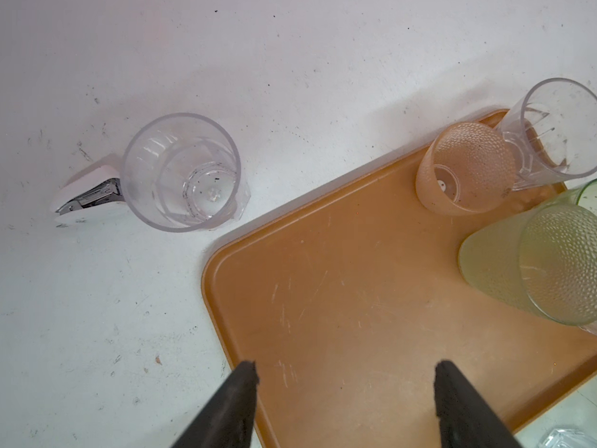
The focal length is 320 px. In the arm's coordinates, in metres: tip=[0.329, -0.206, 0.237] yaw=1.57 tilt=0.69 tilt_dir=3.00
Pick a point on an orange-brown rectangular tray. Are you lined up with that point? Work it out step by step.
Orange-brown rectangular tray: at (338, 295)
Going straight down, the gripper lands at: (316, 310)
Error right in the picture ~ 0.021 m
Error up in the picture ~ 0.013 m
Picture right, in the arm's axes = (cos(yaw), sin(yaw)) = (cos(1.57), sin(1.57)) = (0.001, 1.000)
Picture up, in the arm's axes = (-sin(yaw), cos(yaw)) = (-1.000, 0.001)
Move = error right * picture right + error up * picture up = 0.021 * (0.001, 1.000) + 0.013 * (-1.000, 0.001) = (-0.013, 0.021) m
Goal = tip + move = (0.329, -0.206) + (-0.013, 0.021) = (0.316, -0.185) m
Length of the move = sqrt((-0.013)**2 + 0.021**2) = 0.025 m
Lined up (within 0.02 m)? 0.025 >= 0.02, so no
